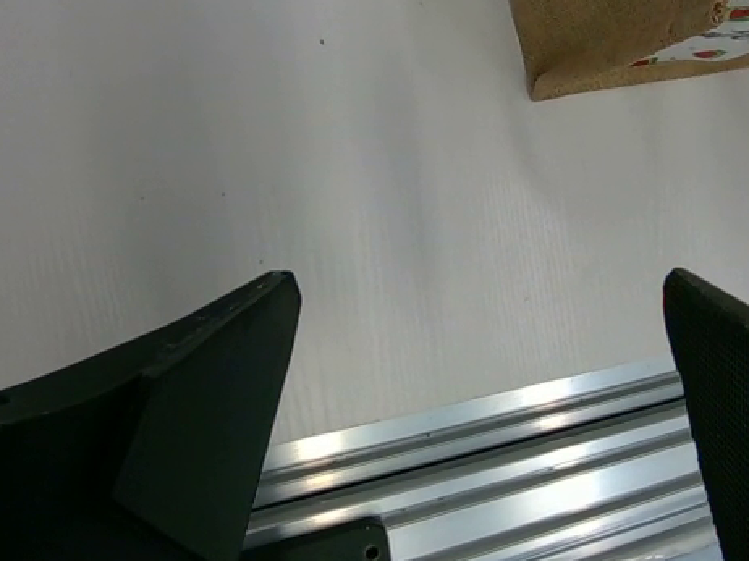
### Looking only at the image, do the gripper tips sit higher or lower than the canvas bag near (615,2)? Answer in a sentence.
The gripper tips are lower in the image.

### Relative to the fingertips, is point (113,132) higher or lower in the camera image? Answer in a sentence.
Point (113,132) is higher in the camera image.

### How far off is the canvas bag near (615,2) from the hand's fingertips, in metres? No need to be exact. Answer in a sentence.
The fingertips are 0.19 metres from the canvas bag near (615,2).

